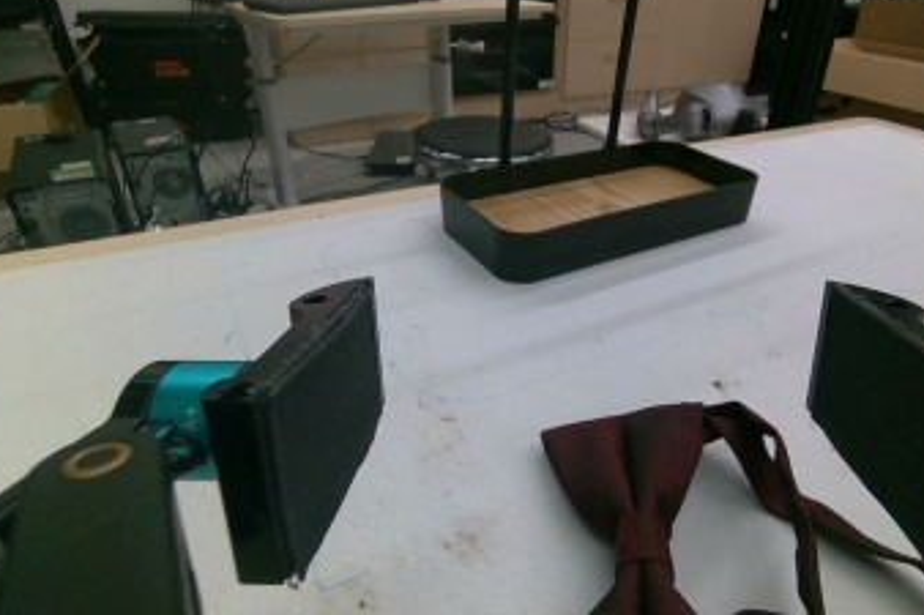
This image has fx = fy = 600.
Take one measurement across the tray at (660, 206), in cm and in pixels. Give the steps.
True size: about 20.0 cm
Opposite edges: (451, 235), (755, 182)
Apparent size = sqrt((755 - 451)^2 + (235 - 182)^2) = 309 px
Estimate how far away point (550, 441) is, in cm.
20.9
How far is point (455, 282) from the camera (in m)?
0.320
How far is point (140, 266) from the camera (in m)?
0.322
